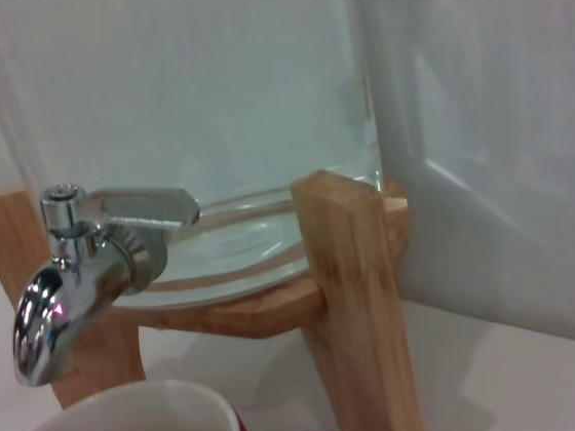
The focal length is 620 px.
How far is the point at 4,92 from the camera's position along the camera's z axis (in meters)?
0.230

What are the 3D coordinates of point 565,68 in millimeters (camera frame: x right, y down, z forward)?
(122, -65, 279)

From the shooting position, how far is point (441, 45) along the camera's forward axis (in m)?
0.311

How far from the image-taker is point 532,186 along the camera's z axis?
314 millimetres

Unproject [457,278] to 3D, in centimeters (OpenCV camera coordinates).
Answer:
(10.1, 3.8, 37.0)

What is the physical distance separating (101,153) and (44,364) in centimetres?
8.0

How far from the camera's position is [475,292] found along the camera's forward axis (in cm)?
36.6

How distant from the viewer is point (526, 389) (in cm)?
30.4

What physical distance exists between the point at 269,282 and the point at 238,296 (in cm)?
1.3

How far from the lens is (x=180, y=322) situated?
237 mm

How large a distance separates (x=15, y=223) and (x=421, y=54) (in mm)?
212

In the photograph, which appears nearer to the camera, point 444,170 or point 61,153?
point 61,153

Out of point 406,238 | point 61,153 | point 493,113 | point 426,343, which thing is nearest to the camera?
point 61,153

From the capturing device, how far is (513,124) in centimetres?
30.5

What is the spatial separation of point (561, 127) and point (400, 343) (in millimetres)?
142

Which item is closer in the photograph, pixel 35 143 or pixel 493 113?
pixel 35 143

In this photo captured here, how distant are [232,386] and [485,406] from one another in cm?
13.7

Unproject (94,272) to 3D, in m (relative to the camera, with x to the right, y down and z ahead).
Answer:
(-0.062, 0.019, 0.202)

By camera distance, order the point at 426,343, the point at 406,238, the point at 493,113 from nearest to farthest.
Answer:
the point at 406,238, the point at 493,113, the point at 426,343

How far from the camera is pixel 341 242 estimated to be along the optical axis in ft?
0.664

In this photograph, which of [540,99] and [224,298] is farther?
[540,99]

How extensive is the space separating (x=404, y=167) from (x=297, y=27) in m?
0.155

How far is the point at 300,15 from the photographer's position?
0.725ft
